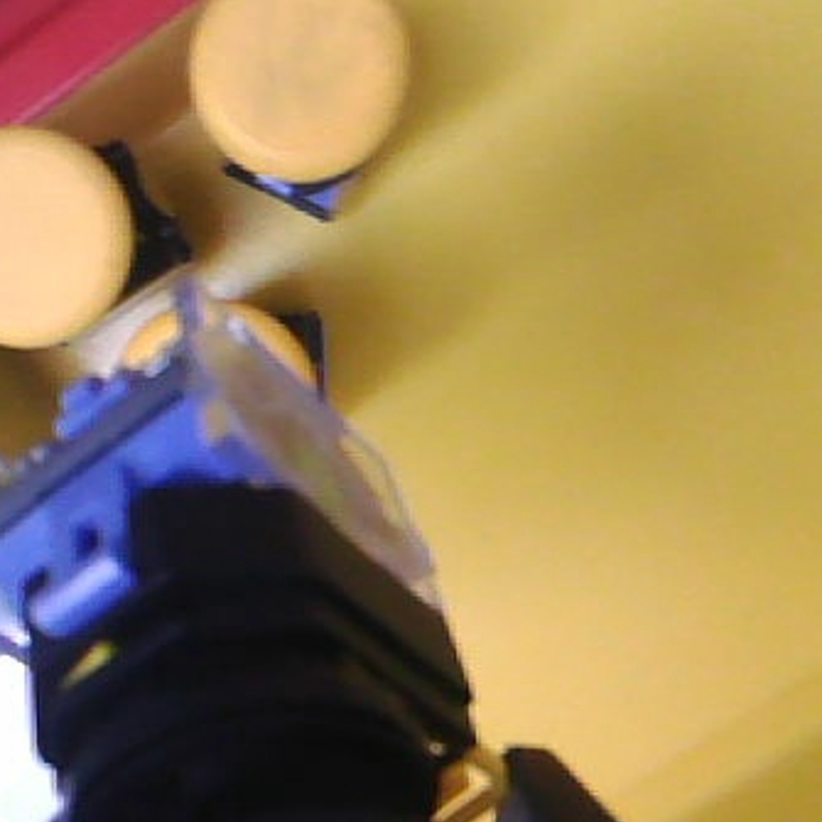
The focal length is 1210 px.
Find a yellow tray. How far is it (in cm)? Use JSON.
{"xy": [707, 288], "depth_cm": 28.7}
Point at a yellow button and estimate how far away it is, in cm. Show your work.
Pixel: (300, 57)
Opposite edges: (190, 71), (406, 71)
Size in pixels = 406 - 190 = 216 px
Real size ~ 3.8 cm
Depth = focal length * real size / size in pixels = 1210 * 3.8 / 216 = 21.3 cm
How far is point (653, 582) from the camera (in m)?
0.300
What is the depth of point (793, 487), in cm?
29.5
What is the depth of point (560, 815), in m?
0.098
